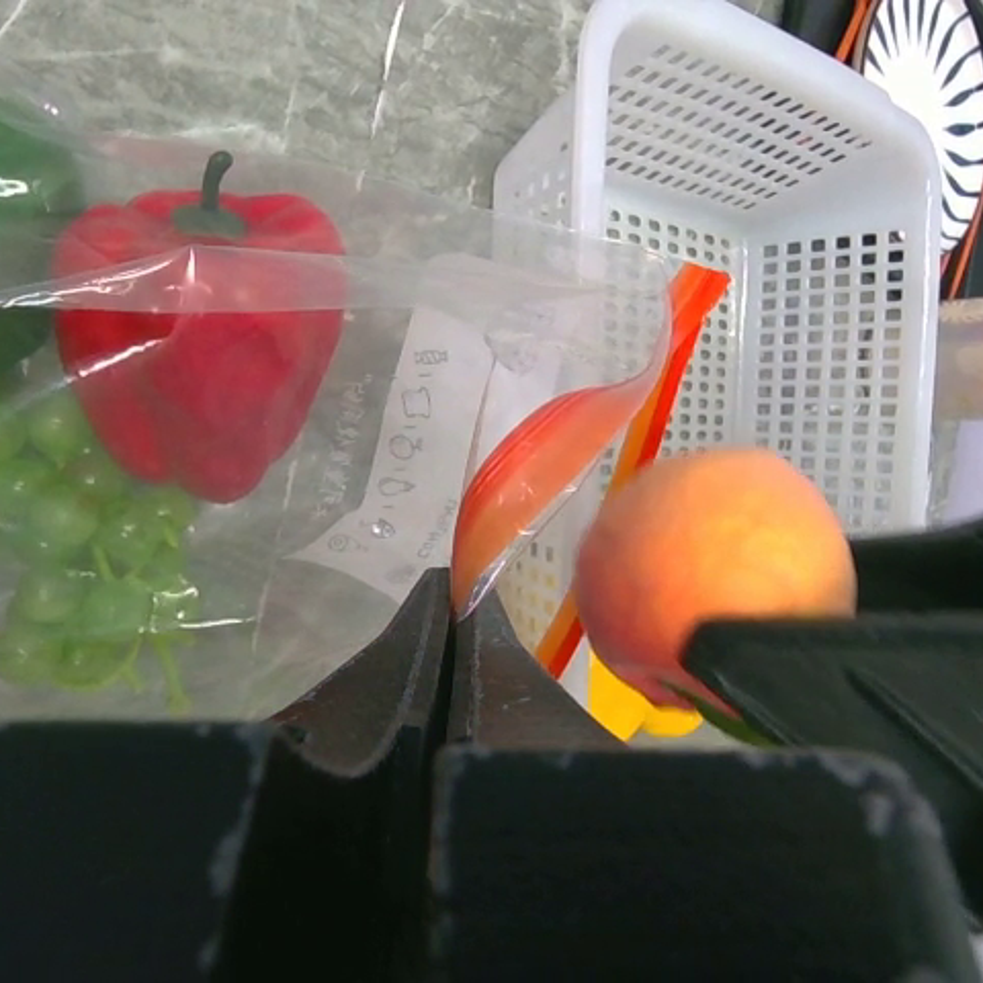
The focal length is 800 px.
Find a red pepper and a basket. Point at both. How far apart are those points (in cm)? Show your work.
Red pepper: pixel (195, 400), depth ≈ 23.7 cm
Basket: pixel (709, 142), depth ≈ 37.9 cm
Gap across the image ≈ 23.7 cm
Depth gap = 37.9 − 23.7 = 14.2 cm
Straight-line distance = √(gap across the image² + depth gap²) = √(23.7² + 14.2²) = 27.6 cm
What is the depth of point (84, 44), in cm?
26.9
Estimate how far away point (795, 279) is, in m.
0.47
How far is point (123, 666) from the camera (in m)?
0.26
